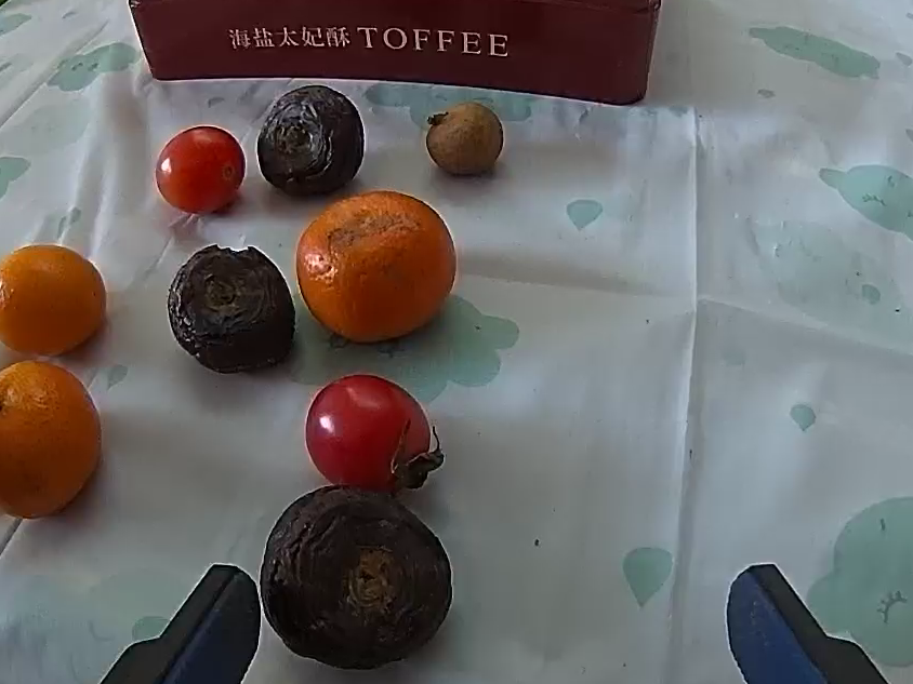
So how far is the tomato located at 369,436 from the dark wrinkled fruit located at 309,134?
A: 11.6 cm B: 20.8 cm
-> A
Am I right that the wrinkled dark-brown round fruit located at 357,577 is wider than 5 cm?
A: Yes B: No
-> B
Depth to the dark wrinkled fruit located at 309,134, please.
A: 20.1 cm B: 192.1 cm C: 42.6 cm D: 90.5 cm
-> A
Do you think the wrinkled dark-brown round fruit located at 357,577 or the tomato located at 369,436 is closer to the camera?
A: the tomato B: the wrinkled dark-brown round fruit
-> B
